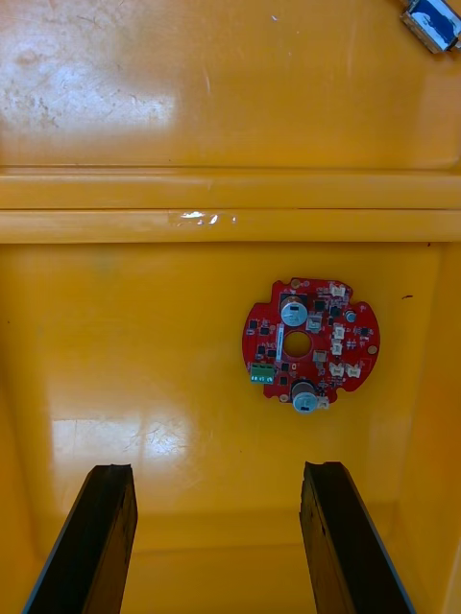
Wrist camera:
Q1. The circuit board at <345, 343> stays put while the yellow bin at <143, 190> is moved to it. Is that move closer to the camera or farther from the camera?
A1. farther

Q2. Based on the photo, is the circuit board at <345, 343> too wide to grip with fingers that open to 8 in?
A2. no

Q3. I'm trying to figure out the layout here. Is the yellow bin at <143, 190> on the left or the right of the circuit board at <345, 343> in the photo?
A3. left

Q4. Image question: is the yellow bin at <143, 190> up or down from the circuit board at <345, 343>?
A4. up

